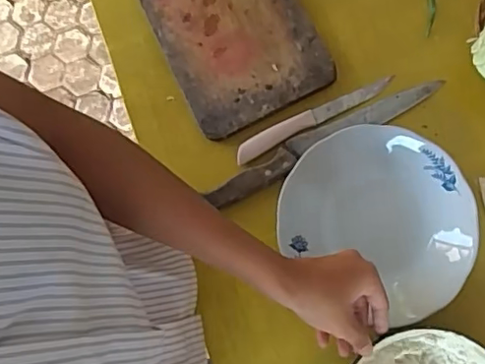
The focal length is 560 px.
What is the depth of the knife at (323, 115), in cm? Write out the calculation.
Edge pixels: (236, 156), (391, 78)
Real size parallel to the image plane: about 19.6 cm
Size in pixels = sqrt((391 - 236)^2 + (156 - 78)^2) = 174 px
Depth = focal length * real size / size in pixels = 560 * 19.6 / 174 = 63.1 cm
